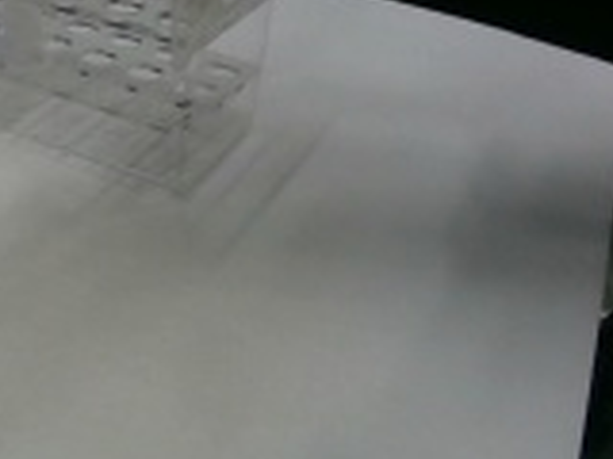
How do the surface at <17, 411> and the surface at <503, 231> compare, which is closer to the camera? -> the surface at <17, 411>
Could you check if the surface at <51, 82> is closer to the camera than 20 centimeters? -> no
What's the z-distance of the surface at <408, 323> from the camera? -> 31.0 centimeters
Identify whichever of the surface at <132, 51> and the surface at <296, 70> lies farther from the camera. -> the surface at <296, 70>
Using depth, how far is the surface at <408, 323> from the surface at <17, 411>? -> 14.3 centimeters
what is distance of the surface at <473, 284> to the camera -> 33.7 centimeters
